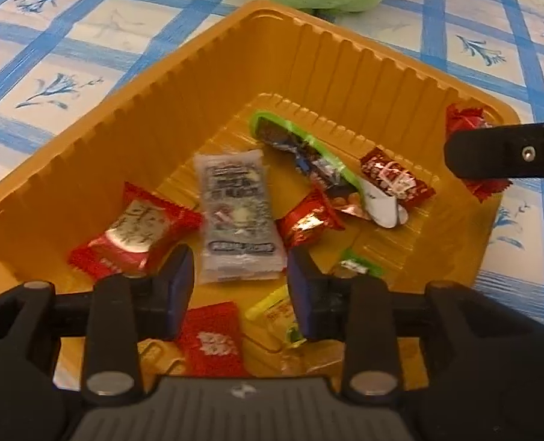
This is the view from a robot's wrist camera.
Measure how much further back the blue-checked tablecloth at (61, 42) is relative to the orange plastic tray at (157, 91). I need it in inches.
Looks like 4.3 in.
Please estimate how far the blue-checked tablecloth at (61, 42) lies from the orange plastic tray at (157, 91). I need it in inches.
Around 7.4 in.
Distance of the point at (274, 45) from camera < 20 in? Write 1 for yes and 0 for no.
1
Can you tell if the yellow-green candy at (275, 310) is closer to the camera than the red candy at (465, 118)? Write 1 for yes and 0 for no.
0
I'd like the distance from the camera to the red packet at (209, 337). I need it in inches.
7.9 in from the camera.
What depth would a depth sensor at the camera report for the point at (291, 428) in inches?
About 2.2 in from the camera.
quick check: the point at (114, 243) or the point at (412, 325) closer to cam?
The point at (412, 325), by the look of it.
